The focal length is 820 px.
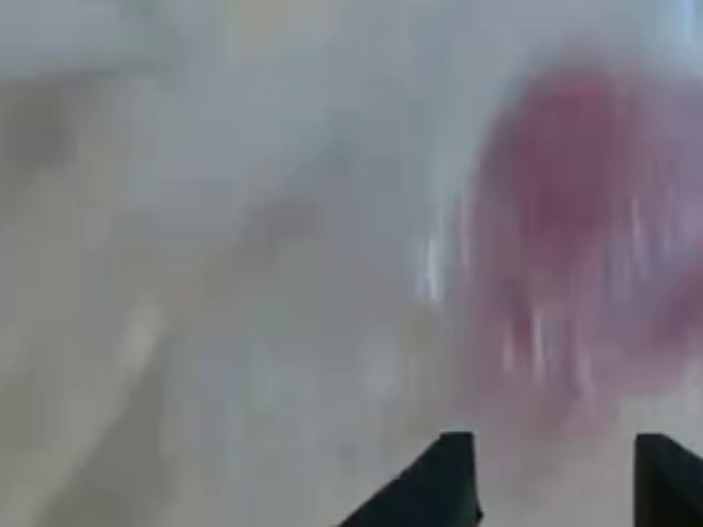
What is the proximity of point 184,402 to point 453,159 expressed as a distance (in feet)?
0.462

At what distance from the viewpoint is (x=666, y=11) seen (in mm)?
381

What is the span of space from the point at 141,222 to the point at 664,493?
0.247 metres

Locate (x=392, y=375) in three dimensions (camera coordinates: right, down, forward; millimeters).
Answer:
(15, 40, 287)

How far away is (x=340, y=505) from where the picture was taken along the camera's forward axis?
265 millimetres

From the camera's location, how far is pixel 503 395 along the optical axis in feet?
0.942

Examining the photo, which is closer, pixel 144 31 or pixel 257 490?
pixel 257 490

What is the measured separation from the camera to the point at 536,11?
1.220ft

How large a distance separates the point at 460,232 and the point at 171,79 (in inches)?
4.89

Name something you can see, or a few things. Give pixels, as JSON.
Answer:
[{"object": "wrapped mug", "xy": [643, 204]}]

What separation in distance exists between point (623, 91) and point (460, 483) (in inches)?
12.13

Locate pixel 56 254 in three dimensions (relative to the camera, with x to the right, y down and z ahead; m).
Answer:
(-0.097, -0.002, 0.294)

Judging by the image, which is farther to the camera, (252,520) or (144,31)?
(144,31)

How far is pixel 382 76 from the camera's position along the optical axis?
1.133 feet

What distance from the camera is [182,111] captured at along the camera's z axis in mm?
325

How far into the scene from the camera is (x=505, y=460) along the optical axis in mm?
276

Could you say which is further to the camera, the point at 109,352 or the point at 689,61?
the point at 689,61

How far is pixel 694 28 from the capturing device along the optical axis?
1.240 ft
